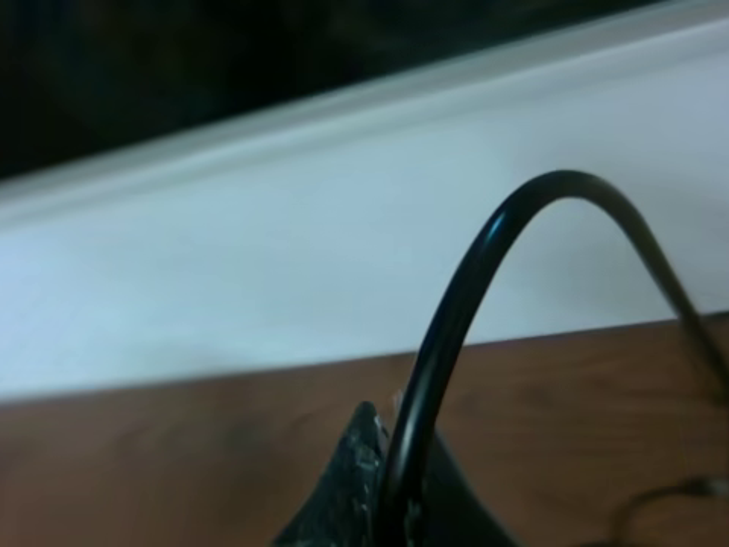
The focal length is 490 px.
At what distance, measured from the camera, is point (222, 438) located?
73.4cm

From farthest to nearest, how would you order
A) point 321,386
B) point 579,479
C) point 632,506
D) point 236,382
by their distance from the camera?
point 236,382, point 321,386, point 579,479, point 632,506

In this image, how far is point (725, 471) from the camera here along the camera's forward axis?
1.611ft

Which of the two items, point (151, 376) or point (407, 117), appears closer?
point (407, 117)

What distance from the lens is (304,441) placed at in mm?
683

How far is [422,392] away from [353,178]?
0.42m

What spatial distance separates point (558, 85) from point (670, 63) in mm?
86

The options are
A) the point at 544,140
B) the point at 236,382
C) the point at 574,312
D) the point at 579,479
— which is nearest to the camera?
the point at 544,140

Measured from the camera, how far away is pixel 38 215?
1.829ft

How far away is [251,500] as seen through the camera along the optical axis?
0.65 m

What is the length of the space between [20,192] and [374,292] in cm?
41.6

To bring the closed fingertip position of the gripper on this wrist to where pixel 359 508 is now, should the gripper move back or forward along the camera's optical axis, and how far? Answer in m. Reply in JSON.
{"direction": "back", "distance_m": 0.034}

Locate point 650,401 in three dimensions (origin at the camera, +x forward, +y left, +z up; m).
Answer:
(0.560, -0.333, -0.149)

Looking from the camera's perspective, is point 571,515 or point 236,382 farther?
point 236,382

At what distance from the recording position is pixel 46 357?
2.552 feet

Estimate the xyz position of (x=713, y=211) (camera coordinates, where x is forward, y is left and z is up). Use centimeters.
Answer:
(48.3, -35.3, 6.2)

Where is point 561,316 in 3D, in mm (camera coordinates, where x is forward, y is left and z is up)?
(620, -251, -55)

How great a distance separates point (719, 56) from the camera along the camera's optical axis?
0.37 m

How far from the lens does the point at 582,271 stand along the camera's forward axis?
556mm

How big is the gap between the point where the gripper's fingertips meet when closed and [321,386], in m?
0.65

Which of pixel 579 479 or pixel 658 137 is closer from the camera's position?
pixel 658 137

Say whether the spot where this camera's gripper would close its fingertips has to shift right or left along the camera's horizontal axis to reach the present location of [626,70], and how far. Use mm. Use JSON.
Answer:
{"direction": "right", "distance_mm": 209}

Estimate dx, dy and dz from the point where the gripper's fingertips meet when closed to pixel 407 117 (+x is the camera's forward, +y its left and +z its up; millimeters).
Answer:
(337, -35, 171)

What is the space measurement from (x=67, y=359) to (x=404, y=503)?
860 mm

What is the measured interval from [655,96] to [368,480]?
448 millimetres

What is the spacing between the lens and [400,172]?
47.5 cm

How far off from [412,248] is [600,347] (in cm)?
28.8
